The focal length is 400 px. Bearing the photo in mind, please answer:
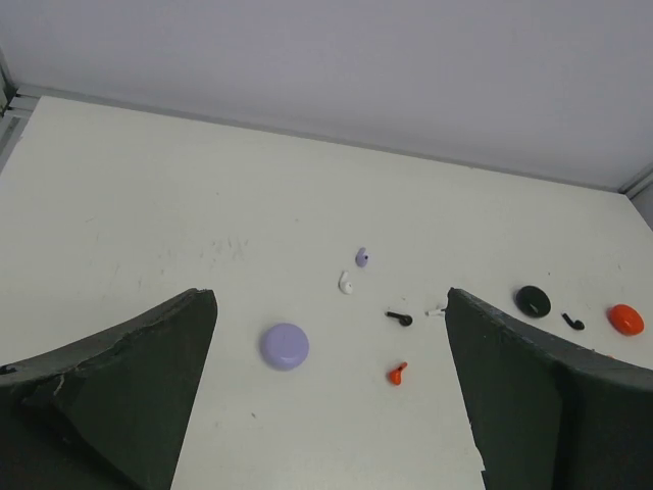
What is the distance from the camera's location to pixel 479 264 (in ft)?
1.952

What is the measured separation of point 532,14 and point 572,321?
17.35 inches

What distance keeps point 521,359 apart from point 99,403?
8.9 centimetres

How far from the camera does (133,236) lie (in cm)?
45.5

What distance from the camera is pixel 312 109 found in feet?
2.097

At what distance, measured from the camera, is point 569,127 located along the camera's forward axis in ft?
2.385

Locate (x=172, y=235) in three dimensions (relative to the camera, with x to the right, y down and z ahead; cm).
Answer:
(-18.2, -1.6, 47.2)

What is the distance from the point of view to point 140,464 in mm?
95

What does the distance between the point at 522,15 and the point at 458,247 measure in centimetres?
33.7

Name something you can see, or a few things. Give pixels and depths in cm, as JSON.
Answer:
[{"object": "lavender bud", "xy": [361, 257], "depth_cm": 53.0}]

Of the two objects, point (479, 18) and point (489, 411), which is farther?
point (479, 18)

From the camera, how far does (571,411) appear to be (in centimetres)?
7.0

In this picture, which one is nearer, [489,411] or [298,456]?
[489,411]

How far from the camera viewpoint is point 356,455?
38.7 cm

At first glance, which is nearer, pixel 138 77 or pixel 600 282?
pixel 138 77

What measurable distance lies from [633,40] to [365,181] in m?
0.456

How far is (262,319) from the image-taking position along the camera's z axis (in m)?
0.443

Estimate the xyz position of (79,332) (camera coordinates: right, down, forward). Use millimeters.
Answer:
(-237, 80, 379)
